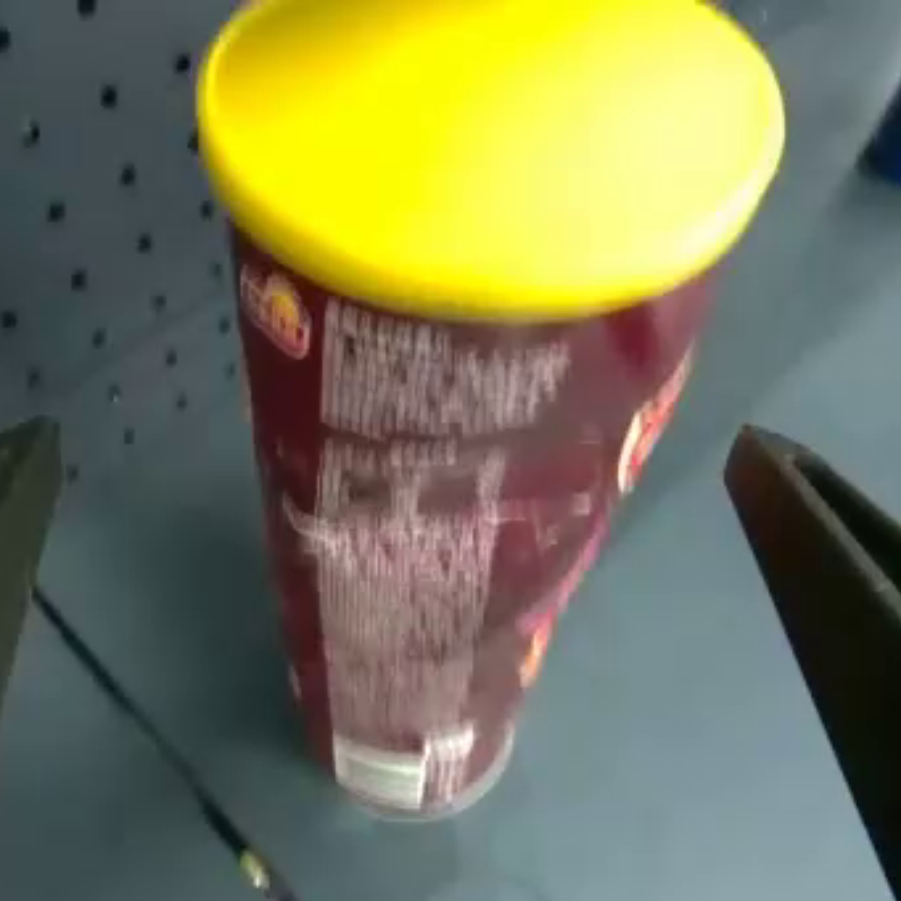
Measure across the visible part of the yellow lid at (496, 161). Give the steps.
Physical size ≈ 6.6 cm
Edges: (207, 161), (778, 161)
Apparent size = 778 - 207 = 571 px
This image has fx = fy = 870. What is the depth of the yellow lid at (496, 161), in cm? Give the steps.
Depth = focal length · physical size / apparent size = 870 · 6.6 / 571 = 10.1 cm
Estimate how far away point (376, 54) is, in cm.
10.9
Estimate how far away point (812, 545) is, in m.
0.104
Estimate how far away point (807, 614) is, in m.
0.106
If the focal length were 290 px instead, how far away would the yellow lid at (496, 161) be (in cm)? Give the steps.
Depth = focal length · physical size / apparent size = 290 · 6.6 / 571 = 3.4 cm
